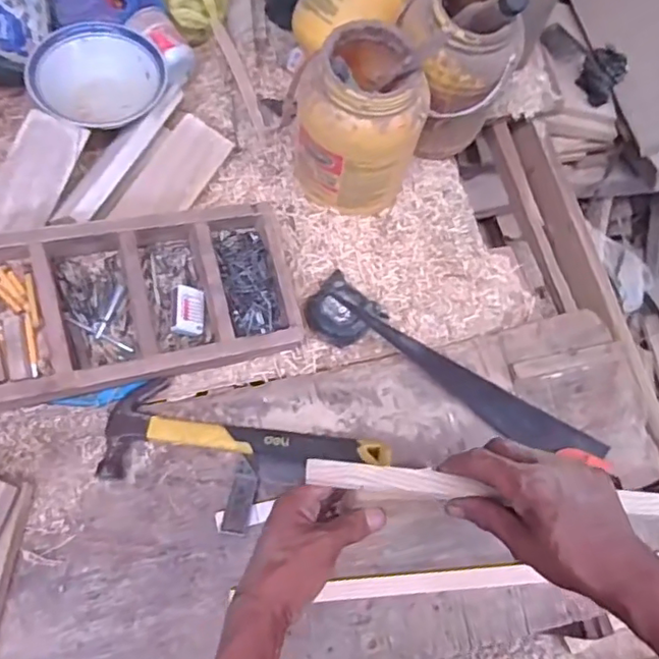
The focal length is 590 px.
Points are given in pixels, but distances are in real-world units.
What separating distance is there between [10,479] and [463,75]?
727mm

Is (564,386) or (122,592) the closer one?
(122,592)

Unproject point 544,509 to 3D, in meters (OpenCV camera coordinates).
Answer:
(0.153, 0.130, 0.419)

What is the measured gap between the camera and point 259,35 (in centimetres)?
93.8

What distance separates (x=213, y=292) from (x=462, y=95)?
406mm

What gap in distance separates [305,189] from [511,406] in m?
0.406

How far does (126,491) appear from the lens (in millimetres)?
666

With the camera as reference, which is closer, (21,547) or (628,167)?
(21,547)

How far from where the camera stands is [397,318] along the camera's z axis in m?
0.811

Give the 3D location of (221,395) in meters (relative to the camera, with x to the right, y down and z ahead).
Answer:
(-0.138, 0.086, 0.740)

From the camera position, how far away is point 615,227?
138.4 centimetres

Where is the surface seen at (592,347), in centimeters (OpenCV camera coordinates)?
(34.2, 2.7, 78.3)

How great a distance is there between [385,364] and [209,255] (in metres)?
0.261

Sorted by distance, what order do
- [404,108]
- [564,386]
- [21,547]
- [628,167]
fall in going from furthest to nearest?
[628,167]
[564,386]
[404,108]
[21,547]

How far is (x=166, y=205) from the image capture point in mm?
791

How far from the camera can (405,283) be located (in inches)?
33.01

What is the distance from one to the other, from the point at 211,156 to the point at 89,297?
25.9cm

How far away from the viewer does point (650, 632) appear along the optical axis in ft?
1.229

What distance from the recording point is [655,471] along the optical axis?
744 mm

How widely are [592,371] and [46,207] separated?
2.386 feet

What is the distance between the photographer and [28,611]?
1.960 feet

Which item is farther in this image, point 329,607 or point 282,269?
point 282,269

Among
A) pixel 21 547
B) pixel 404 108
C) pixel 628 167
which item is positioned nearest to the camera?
pixel 21 547
